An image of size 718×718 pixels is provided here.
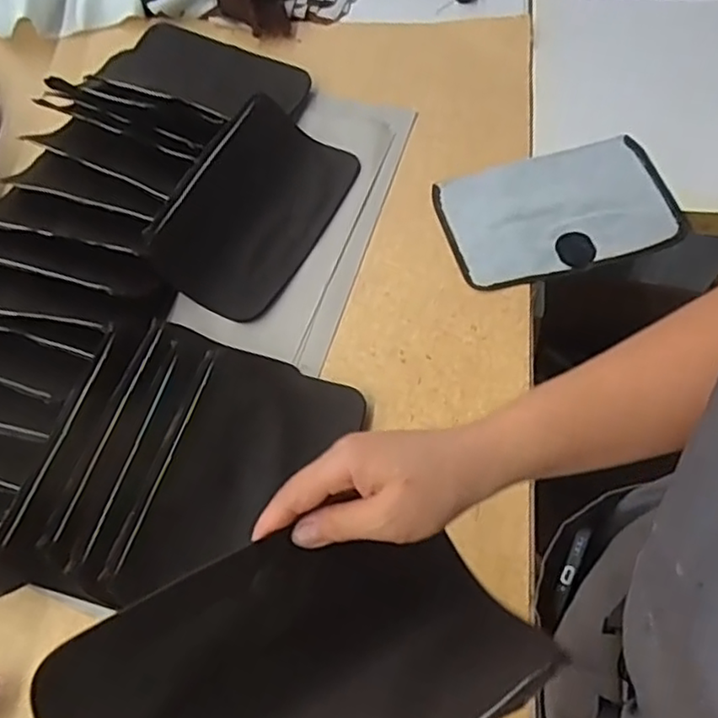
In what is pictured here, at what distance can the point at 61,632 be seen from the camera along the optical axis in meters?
0.507

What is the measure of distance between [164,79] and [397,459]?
0.634m

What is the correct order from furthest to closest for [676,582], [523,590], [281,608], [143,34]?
[143,34] → [523,590] → [281,608] → [676,582]

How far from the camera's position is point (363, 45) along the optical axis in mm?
757

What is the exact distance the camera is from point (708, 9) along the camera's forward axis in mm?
753

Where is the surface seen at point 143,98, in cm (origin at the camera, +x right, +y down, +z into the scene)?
(-22.2, -26.9, 67.4)

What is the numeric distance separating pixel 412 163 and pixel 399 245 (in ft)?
0.357

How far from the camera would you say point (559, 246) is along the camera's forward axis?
0.627 m

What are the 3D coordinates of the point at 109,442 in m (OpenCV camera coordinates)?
(-0.198, 0.067, 0.521)

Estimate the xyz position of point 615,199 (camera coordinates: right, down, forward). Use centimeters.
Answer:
(25.2, -15.7, 64.2)

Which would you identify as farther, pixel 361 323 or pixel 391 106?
pixel 391 106

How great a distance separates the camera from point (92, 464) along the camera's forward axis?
0.510 metres

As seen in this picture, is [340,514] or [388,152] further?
[388,152]

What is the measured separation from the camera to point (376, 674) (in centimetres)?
31.1

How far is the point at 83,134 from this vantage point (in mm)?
666

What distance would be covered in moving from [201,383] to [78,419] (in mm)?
100

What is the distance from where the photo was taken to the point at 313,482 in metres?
0.333

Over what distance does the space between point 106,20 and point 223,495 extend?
619 millimetres

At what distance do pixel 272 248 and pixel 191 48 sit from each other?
30.9 cm

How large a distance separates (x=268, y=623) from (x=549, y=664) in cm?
13.9

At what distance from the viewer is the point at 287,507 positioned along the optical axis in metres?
0.333

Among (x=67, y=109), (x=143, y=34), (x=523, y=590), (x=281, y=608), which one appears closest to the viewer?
(x=281, y=608)

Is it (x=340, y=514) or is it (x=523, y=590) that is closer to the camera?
(x=340, y=514)
